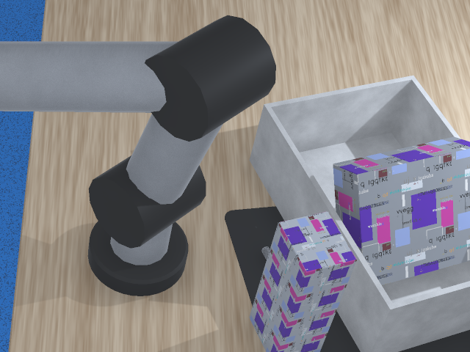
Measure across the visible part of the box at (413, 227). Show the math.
Actual size ≈ 17.7 cm
Opposite edges: (396, 150), (424, 273)
Apparent size = √((424 − 396)² + (273 − 150)²) = 126 px
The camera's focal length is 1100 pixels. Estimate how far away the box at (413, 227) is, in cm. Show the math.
Depth = focal length × actual size ÷ apparent size = 1100 × 17.7 ÷ 126 = 154.5 cm
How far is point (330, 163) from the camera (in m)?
1.704
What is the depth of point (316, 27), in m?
1.933
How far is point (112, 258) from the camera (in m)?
1.471
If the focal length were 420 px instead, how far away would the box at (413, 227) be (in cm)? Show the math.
Depth = focal length × actual size ÷ apparent size = 420 × 17.7 ÷ 126 = 59.0 cm
